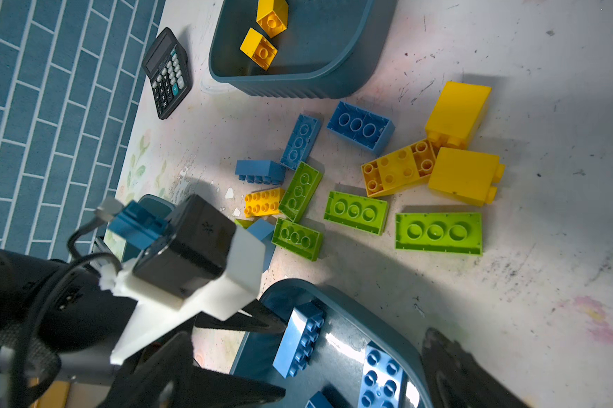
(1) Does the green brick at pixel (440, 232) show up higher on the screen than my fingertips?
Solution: yes
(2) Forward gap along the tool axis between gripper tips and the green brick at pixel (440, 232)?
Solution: approximately 10.6 cm
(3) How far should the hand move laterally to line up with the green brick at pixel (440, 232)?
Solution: right by 11.8 cm
